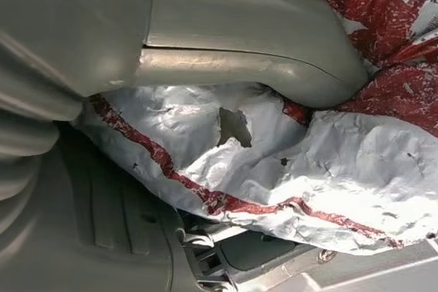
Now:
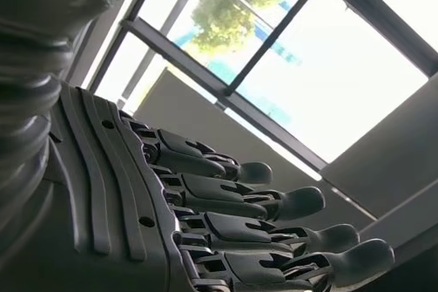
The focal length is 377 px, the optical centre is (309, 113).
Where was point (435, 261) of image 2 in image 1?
out of view
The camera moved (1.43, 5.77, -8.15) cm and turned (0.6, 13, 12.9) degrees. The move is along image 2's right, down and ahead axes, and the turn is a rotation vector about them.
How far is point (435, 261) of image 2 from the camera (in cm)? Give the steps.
In image 1: out of view, so can't triangulate
Depth by eye ~ 327.7 cm
